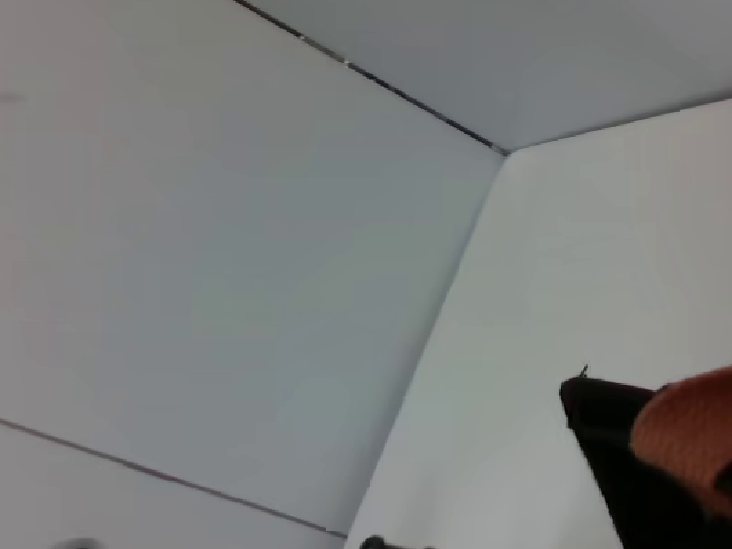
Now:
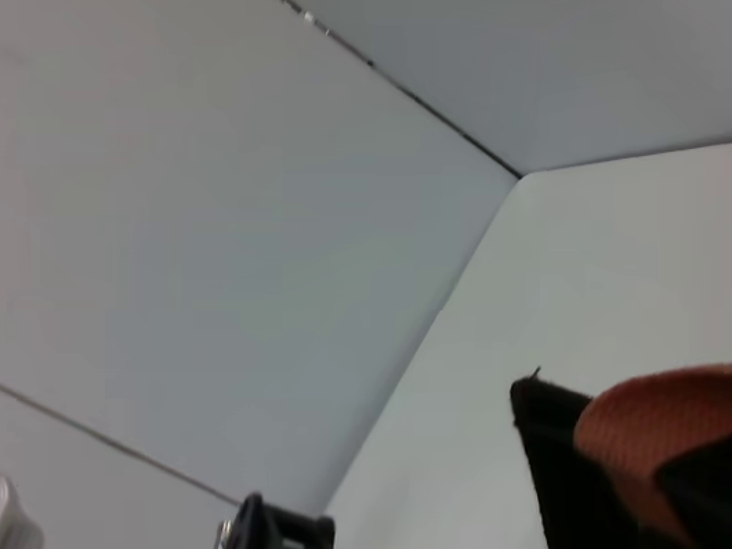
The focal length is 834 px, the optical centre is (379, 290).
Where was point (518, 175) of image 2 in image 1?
[505, 153]
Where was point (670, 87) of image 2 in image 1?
[647, 56]
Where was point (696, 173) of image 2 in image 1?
[684, 136]
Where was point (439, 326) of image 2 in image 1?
[448, 313]
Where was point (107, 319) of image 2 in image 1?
[121, 352]
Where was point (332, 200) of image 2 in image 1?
[326, 204]
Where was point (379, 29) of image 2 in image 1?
[350, 30]
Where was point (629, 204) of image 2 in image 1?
[620, 174]
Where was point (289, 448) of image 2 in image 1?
[316, 453]
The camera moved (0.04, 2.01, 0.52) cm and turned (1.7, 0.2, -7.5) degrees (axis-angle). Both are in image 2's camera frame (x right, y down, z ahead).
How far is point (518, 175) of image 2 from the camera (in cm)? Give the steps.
Same point in image 1: (505, 153)
Lens distortion: small
With the camera's turn undone = (505, 153) rotated by (-1.7, -0.2, 7.5) degrees = (517, 196)
Parallax in y = 196 - 175 = 21 px
Pixels from centre = 196 - 290 = -94 px
Depth = (focal length · move down - pixels from centre · move ahead) / parallax = (834 · 2.01 - (-94) · 0.52) / 21 = (1676.34 - (-48.88)) / 21 = 1725.22 / 21 = 82.2 cm
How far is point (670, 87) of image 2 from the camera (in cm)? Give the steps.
Same point in image 1: (647, 56)
Lens distortion: small
With the camera's turn undone = (647, 56) rotated by (-1.7, -0.2, 7.5) degrees = (668, 119)
Parallax in y = 119 - 87 = 32 px
Pixels from centre = 119 - 290 = -171 px
Depth = (focal length · move down - pixels from centre · move ahead) / parallax = (834 · 2.01 - (-171) · 0.52) / 32 = (1676.34 - (-88.92)) / 32 = 1765.26 / 32 = 55.2 cm
